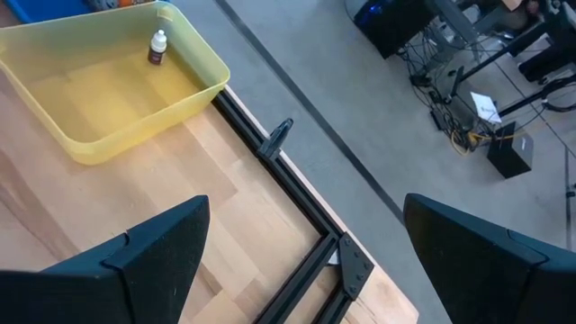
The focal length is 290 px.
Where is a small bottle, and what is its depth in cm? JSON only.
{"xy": [158, 44], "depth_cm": 34.9}
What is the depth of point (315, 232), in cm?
38.4
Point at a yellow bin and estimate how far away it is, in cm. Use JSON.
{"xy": [104, 98], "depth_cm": 32.6}
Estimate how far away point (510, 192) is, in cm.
245.3
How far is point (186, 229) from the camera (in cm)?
8.6
